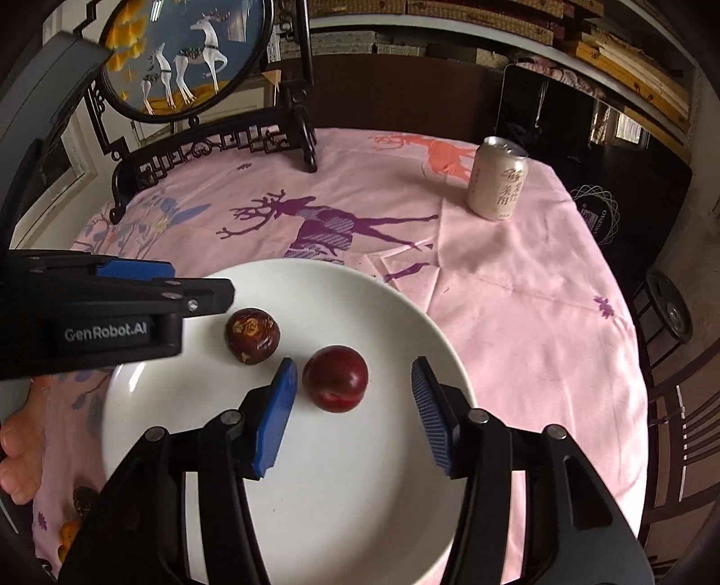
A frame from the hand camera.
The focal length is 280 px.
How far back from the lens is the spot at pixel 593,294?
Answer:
8 inches
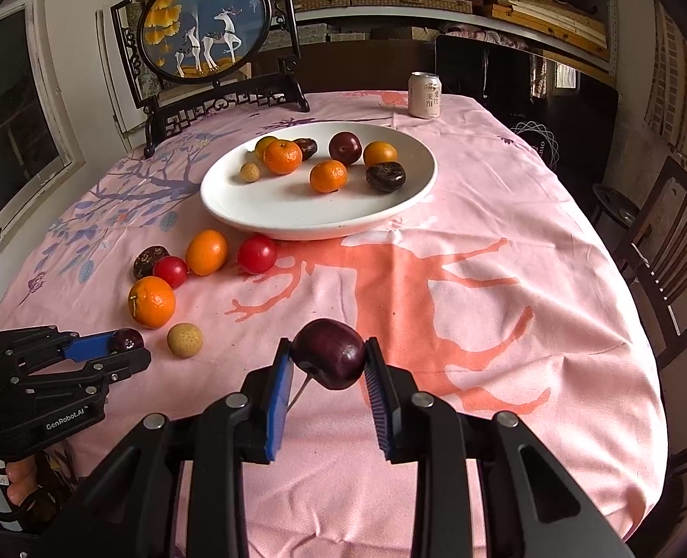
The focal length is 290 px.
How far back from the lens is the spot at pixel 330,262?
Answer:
9 inches
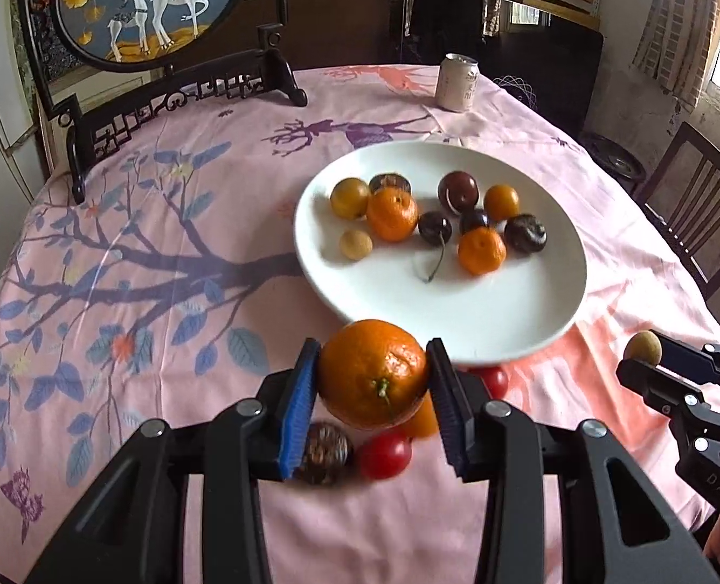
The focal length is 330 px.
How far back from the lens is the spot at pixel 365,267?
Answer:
10 inches
